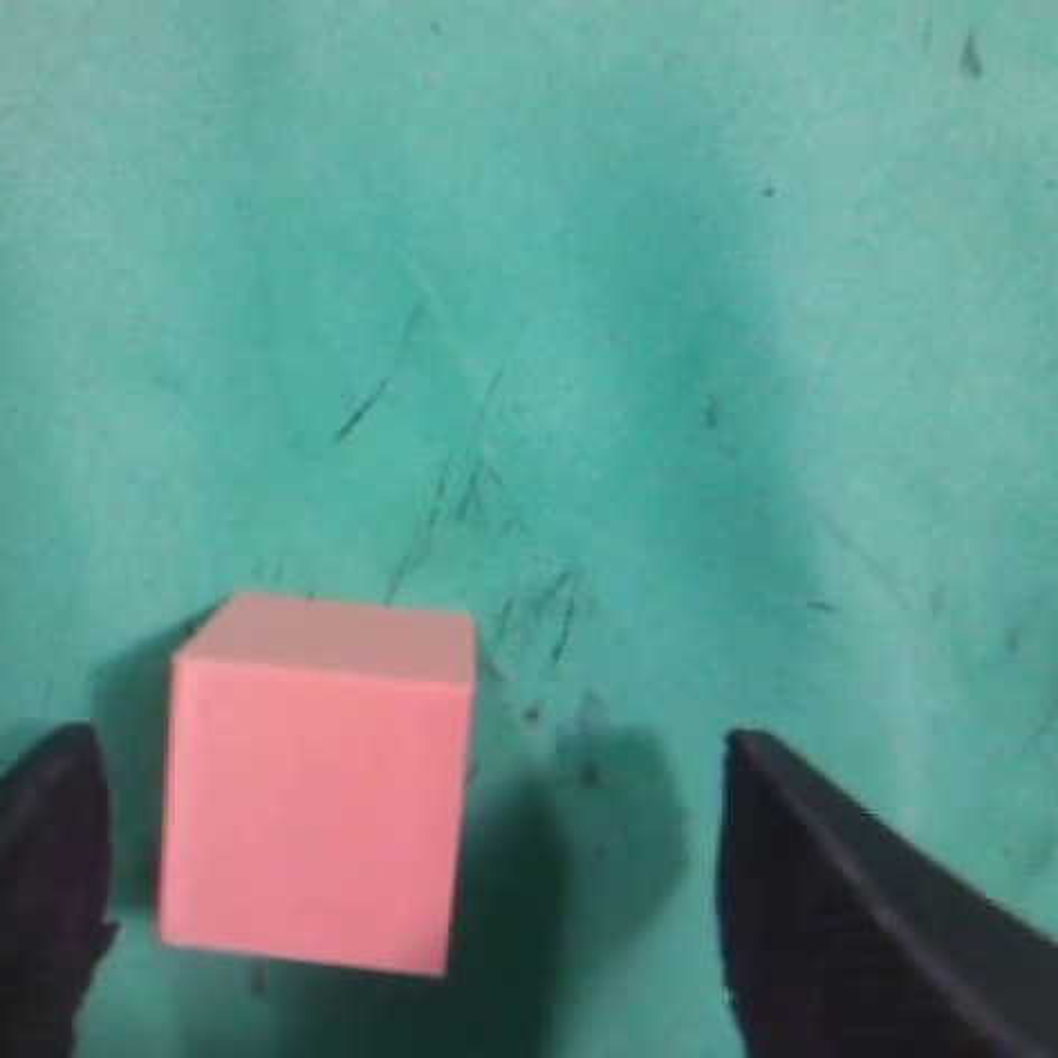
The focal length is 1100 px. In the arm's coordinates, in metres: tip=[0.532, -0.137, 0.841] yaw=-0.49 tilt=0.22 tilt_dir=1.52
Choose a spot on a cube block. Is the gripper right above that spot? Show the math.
Cube block: pixel (321, 783)
Going straight down, the gripper lands at: (406, 728)
Gap right in the image ≈ -0.008 m
Gap up in the image ≈ -0.003 m
Image right, in the arm's axes = (cos(yaw), sin(yaw)) = (cos(-0.49), sin(-0.49)) = (0.882, -0.471)
Image up, in the arm's axes = (-sin(yaw), cos(yaw)) = (0.471, 0.882)
Move = gap right · image right + gap up · image up = -0.008 · (0.882, -0.471) + (-0.003) · (0.471, 0.882) = (-0.008, 0.001) m
Target = tip + move = (0.532, -0.137) + (-0.008, 0.001) = (0.524, -0.136) m
Distance to move = √((-0.008)² + 0.001²) = 0.008 m
Lined up (within 0.02 m)? 0.008 < 0.02, so yes
